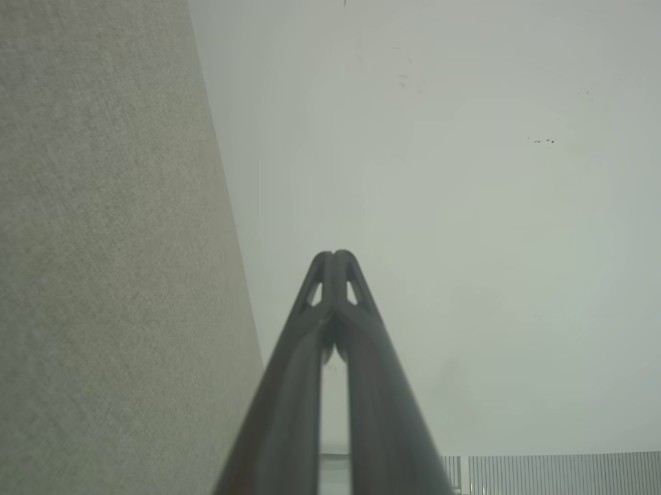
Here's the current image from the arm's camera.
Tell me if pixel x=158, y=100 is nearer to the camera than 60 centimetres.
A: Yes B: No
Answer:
A
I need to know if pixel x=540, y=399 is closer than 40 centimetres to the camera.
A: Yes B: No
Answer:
B
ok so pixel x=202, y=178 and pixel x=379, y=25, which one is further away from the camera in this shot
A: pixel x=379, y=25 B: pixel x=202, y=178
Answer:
A
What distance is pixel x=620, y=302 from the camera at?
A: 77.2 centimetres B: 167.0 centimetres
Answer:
A
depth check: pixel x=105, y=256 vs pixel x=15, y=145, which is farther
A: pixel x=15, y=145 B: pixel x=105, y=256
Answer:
B
